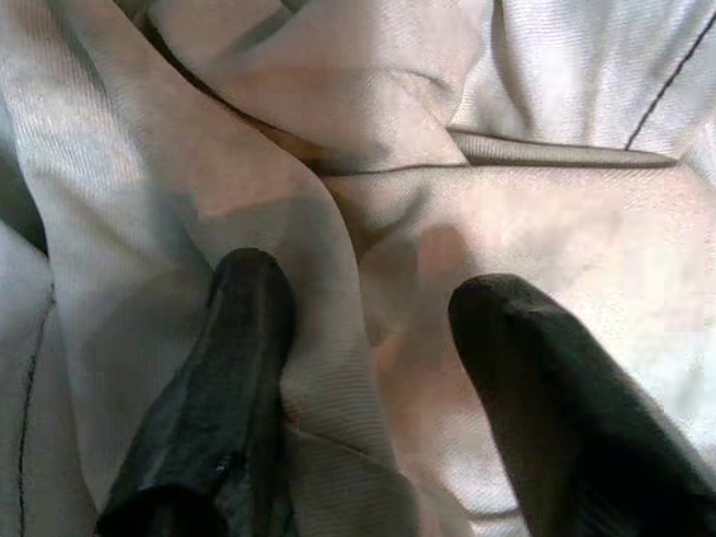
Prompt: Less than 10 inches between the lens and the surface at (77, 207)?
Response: yes

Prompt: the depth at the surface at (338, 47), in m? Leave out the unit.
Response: 0.104

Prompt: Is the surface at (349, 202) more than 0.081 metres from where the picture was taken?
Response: yes

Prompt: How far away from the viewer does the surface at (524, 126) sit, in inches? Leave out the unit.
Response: 4.7

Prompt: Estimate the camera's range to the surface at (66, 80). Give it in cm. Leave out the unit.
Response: 10.3

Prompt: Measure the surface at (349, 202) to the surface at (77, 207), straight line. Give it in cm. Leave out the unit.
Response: 5.8

